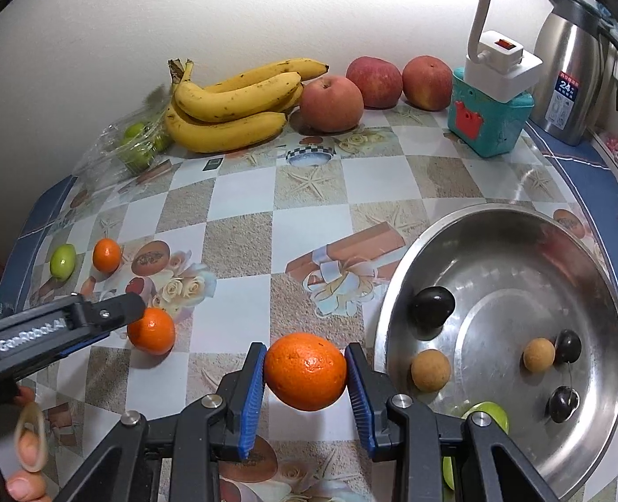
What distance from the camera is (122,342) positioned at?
0.645ft

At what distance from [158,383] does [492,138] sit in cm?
39.1

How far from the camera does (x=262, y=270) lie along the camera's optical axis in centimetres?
21.1

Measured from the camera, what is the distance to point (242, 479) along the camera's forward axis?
129 mm

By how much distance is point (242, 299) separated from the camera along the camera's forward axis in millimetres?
201

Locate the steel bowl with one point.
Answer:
[606,313]

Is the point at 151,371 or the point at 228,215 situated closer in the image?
the point at 151,371

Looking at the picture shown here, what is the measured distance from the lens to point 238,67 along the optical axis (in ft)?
1.09

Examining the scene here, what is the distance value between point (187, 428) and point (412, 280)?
14.7cm

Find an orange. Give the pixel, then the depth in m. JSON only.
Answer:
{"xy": [307, 371], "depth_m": 0.095}

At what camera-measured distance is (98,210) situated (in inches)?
12.03

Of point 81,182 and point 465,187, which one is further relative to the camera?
point 81,182

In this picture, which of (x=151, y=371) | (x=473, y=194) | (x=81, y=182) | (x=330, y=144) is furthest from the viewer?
(x=81, y=182)

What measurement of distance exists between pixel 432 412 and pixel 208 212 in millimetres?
247

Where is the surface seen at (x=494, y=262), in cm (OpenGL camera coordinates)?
(15.0, -0.5, -18.2)

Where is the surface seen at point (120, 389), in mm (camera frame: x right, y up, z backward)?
(-165, -116, -172)

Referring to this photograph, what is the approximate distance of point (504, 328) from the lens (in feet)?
0.52

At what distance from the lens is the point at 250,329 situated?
187mm

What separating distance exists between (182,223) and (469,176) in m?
0.29
